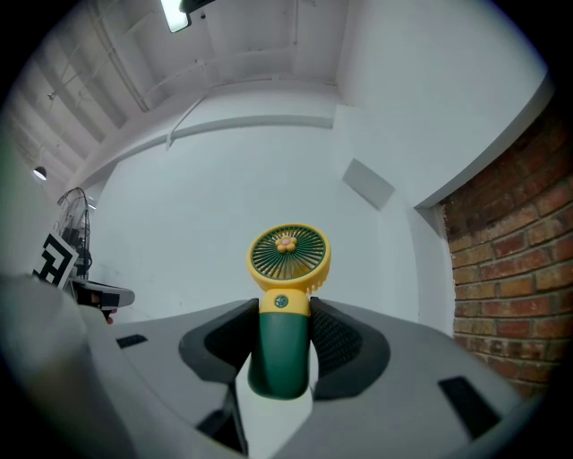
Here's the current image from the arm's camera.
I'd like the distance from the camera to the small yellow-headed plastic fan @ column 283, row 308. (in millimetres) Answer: I'd say 94 mm.
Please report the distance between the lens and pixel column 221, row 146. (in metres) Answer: Approximately 0.69 m.
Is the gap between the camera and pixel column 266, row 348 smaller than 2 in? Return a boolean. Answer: False
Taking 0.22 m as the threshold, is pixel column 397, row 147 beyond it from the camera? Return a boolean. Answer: True
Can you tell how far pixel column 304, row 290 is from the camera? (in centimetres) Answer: Looks like 11 cm.
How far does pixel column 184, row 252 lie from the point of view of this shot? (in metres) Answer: It's 0.48 m away.
